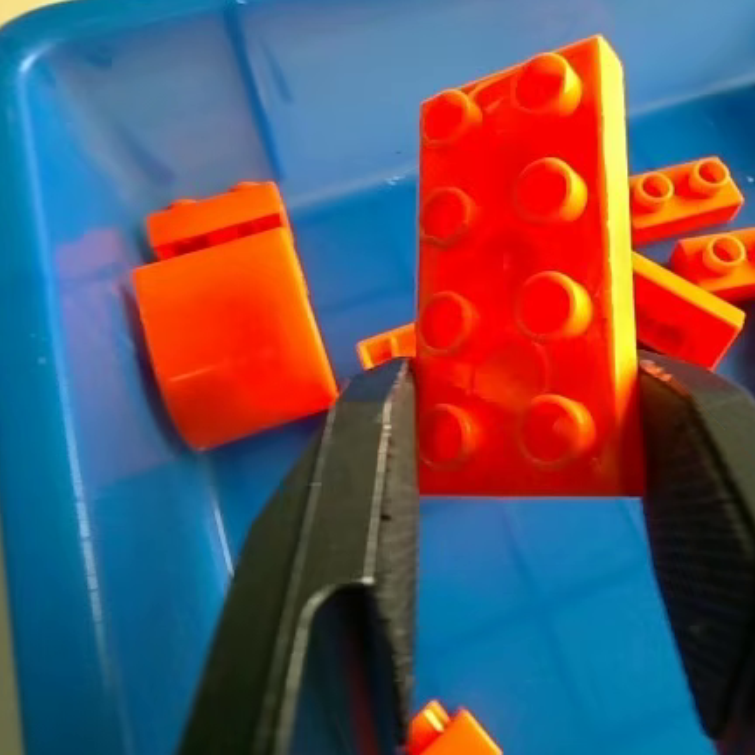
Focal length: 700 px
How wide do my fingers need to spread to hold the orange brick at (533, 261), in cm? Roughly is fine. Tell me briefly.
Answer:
The orange brick at (533, 261) measures 3 cm across.
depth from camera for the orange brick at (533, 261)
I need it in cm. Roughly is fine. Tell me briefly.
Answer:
Looking through the camera, the orange brick at (533, 261) is about 9 cm away.
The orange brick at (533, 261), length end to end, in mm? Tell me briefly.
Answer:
A ruler laid along the orange brick at (533, 261) would read about 57 mm.
